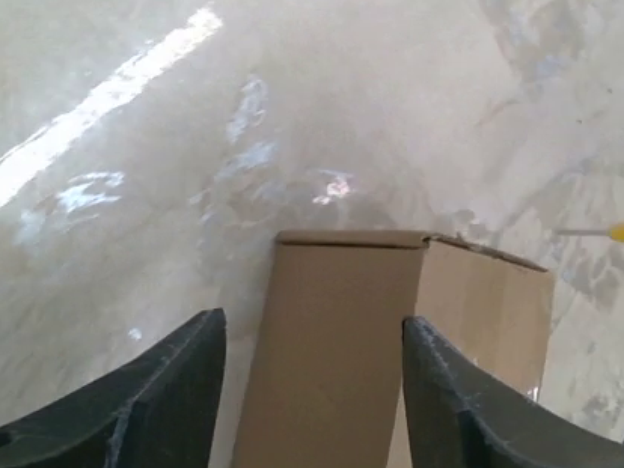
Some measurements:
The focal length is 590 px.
camera-to-box near <336, 376> distance:
0.201 metres.
camera-to-pixel <376, 77> distance:
0.291 metres.
camera-to-pixel <228, 167> distance:
0.255 metres.
camera-to-pixel <422, 258> distance:
0.175 metres.
camera-to-pixel <507, 79> distance:
0.333 metres.
camera-to-pixel <134, 343> distance:
0.237 metres.
